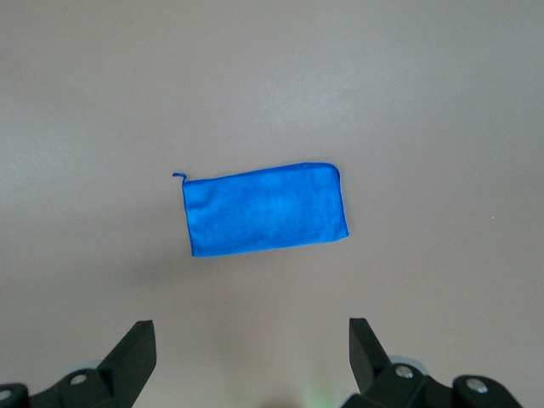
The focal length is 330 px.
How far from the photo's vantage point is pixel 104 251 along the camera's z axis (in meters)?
0.625

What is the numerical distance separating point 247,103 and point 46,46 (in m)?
0.357

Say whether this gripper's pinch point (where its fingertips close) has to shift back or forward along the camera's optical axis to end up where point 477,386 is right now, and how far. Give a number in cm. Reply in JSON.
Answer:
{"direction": "back", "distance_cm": 7.0}

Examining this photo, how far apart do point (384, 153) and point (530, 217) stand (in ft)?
1.005

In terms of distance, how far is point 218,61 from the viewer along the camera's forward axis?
563mm

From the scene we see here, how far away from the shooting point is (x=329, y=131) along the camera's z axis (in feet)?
1.931

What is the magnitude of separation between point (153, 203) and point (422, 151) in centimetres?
50.0

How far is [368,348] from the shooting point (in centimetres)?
12.1

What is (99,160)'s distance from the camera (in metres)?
0.594

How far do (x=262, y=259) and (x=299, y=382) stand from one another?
27.7 centimetres

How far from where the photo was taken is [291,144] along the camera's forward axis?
1.948 ft

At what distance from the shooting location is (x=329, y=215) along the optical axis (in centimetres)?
61.3

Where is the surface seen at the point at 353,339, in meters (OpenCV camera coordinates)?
(0.034, 0.058, 0.142)

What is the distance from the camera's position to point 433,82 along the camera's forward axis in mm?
568

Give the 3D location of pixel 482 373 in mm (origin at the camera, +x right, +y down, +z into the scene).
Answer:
(431, 348, 674)

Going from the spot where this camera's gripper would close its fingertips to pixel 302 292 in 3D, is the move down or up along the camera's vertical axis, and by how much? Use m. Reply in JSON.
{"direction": "down", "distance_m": 0.111}

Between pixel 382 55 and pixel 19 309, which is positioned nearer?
pixel 382 55

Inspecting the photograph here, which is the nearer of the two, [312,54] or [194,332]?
[312,54]

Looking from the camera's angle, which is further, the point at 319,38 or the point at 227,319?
the point at 227,319

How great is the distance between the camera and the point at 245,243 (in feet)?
2.040

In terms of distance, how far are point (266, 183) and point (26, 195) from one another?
446mm

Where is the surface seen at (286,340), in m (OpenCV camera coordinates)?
(0.026, 0.271, 0.658)

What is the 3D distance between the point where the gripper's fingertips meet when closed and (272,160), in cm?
45.7

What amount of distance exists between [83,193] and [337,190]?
0.470m

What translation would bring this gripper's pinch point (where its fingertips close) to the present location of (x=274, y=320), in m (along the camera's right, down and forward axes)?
(0.013, 0.169, 0.487)
